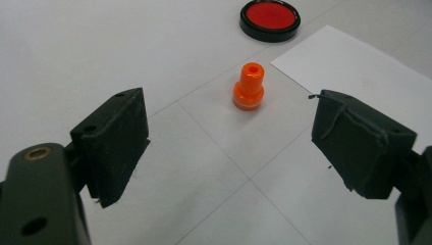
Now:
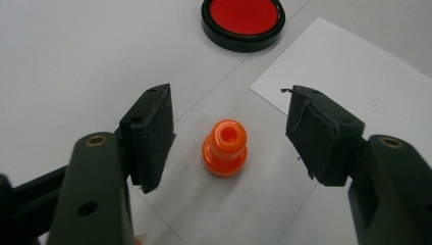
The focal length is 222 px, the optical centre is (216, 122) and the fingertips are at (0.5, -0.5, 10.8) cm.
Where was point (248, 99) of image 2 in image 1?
[268, 70]
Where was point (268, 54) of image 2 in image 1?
[286, 44]
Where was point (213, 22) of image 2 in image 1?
[247, 20]
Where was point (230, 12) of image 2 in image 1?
[260, 15]
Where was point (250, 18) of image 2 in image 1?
[274, 19]
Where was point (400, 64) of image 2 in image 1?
[390, 59]
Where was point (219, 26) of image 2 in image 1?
[251, 22]
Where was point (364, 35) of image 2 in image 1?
[362, 38]
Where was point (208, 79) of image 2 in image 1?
[240, 55]
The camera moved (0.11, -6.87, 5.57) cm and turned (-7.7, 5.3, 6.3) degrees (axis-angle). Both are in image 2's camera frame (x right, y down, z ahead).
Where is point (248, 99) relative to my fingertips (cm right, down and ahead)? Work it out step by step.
Match in image 1: (268, 70)
Lens distortion: small
With the camera's turn undone = (268, 70) rotated by (7.7, -5.3, -6.3) degrees = (241, 34)
Parallax in y = 34 - 99 = -65 px
Pixels from centre = 34 - 122 = -88 px
Depth = (focal length × move down - pixels from centre × move ahead) / parallax = (222 × (-6.87) - (-88) × 5.57) / (-65) = (-1525.14 - (-490.16)) / (-65) = -1034.98 / (-65) = 15.9 cm
Right of the camera = (x - centre x) × depth / focal length = (248 - 216) × 15.9 / 222 = 2.3 cm
Down from the camera = (y - centre y) × depth / focal length = (99 - 122) × 15.9 / 222 = -1.6 cm
From the fingertips = (right, down, depth) - fingertips = (2.3, -1.6, 15.9) - (0.5, -0.5, 10.8) = (1.8, -1.1, 5.1) cm
Would the fingertips close on that exact spot? no
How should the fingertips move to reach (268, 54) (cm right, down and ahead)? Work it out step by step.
Match in image 1: (286, 44)
Lens distortion: small
With the camera's turn undone = (286, 44) rotated by (7.7, -5.3, -6.3) degrees = (257, 4)
Parallax in y = 4 - 54 = -50 px
Pixels from centre = 4 - 122 = -118 px
Depth = (focal length × move down - pixels from centre × move ahead) / parallax = (222 × (-6.87) - (-118) × 5.57) / (-50) = (-1525.14 - (-657.26)) / (-50) = -867.88 / (-50) = 17.4 cm
Right of the camera = (x - centre x) × depth / focal length = (268 - 216) × 17.4 / 222 = 4.1 cm
Down from the camera = (y - centre y) × depth / focal length = (54 - 122) × 17.4 / 222 = -5.3 cm
From the fingertips = (right, down, depth) - fingertips = (4.1, -5.3, 17.4) - (0.5, -0.5, 10.8) = (3.6, -4.8, 6.6) cm
Would the fingertips close on that exact spot? no
